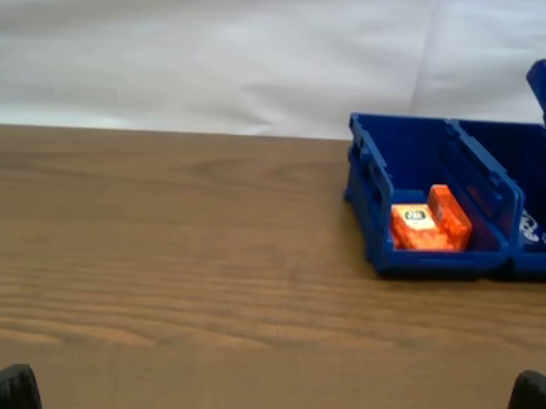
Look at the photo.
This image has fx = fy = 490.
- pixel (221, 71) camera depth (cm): 56.0
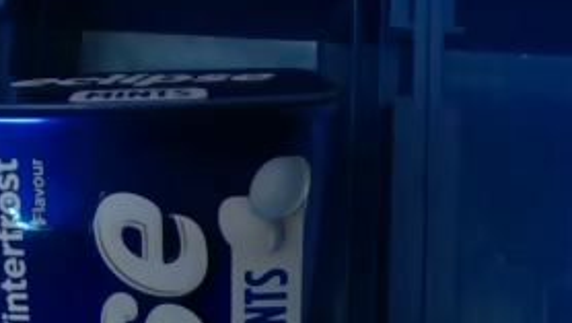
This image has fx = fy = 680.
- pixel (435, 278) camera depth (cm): 14.0
